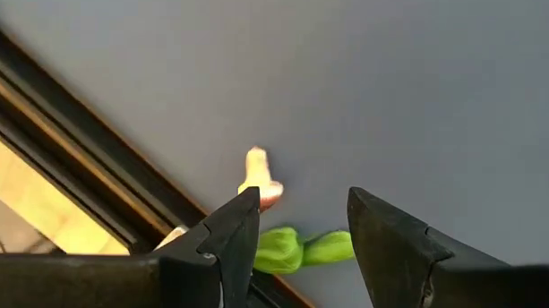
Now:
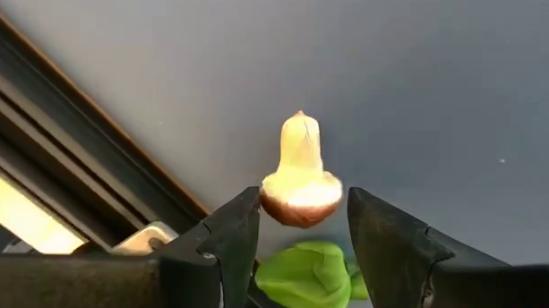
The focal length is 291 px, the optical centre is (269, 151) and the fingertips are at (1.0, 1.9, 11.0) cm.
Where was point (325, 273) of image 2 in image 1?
[284, 243]
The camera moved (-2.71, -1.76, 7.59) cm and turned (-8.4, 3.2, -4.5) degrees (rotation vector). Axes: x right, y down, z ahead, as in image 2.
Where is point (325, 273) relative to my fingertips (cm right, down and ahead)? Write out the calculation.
In image 1: (284, 243)
Lens distortion: small
Without the rotation = (284, 243) rotated by (8.4, -3.2, 4.5) degrees = (262, 198)
Shift in y = 198 - 273 = -75 px
Pixels from centre = 198 - 151 = 47 px
Depth = (focal length * move down - pixels from centre * move ahead) / shift = (291 * (-1.76) - 47 * 7.59) / (-75) = (-512.16 - 356.73) / (-75) = -868.89 / (-75) = 11.6 cm
Right of the camera = (x - centre x) * depth / focal length = (325 - 269) * 11.6 / 291 = 2.2 cm
Down from the camera = (y - centre y) * depth / focal length = (273 - 151) * 11.6 / 291 = 4.9 cm
From the fingertips = (right, down, depth) - fingertips = (2.2, 4.9, 11.6) - (1.0, 1.9, 11.0) = (1.2, 3.0, 0.6) cm
Between the fingers? no
